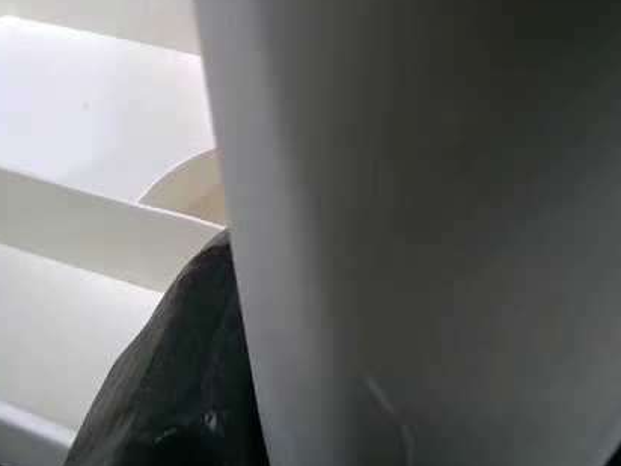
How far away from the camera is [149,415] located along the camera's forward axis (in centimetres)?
5.9

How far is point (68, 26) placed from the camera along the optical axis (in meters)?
0.236

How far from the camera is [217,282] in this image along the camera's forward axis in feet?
0.223

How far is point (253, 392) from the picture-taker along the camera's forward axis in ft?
0.211

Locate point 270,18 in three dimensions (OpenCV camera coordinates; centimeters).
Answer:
(-0.3, -1.7, 4.7)

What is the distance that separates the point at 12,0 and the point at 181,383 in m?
0.235

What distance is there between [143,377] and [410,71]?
39 mm

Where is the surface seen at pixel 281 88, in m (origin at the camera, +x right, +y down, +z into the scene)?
(-0.002, -0.012, 0.050)

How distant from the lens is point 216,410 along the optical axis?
2.35 inches

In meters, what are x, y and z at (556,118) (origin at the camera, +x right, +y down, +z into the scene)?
(0.020, -0.009, 0.047)

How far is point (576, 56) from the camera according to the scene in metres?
0.044

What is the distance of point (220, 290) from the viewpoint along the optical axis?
0.067 m

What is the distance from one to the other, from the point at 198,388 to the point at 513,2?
44 mm

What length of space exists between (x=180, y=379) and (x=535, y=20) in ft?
0.148

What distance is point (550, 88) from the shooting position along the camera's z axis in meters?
0.046

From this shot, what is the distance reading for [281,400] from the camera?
0.204ft

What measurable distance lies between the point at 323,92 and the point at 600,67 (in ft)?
0.071
